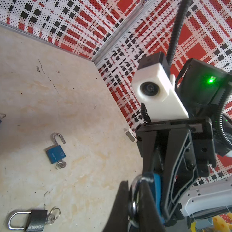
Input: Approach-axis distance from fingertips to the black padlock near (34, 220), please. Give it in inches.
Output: 3.0 inches
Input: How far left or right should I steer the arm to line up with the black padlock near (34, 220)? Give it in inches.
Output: 7.2 inches to the left
